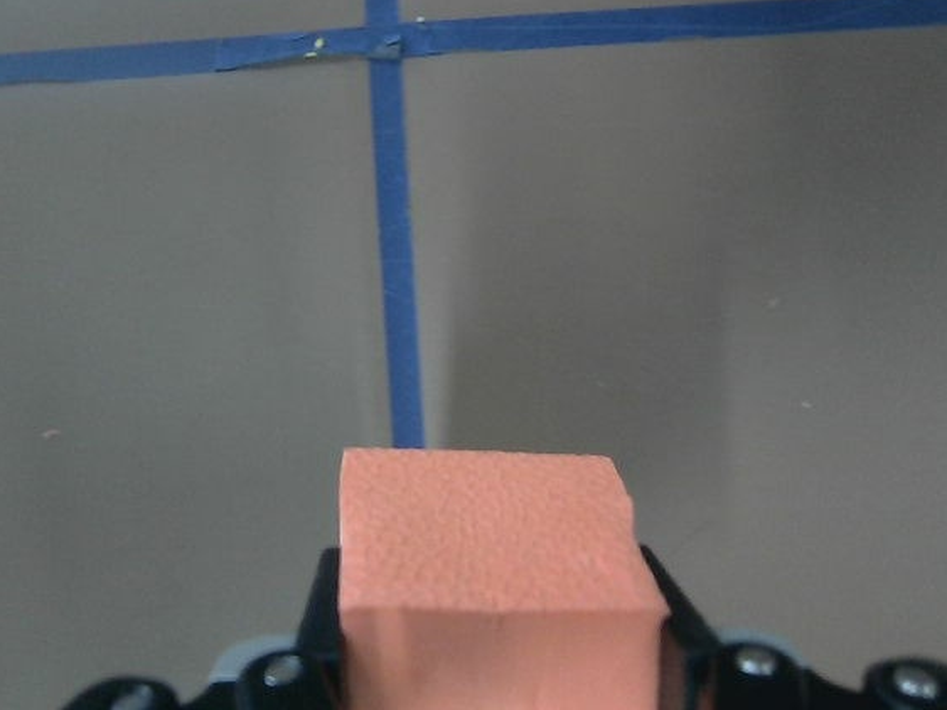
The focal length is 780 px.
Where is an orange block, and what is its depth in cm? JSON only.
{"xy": [497, 587], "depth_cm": 13.0}
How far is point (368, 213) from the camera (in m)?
0.23
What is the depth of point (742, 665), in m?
0.11
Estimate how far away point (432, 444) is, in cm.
24.0
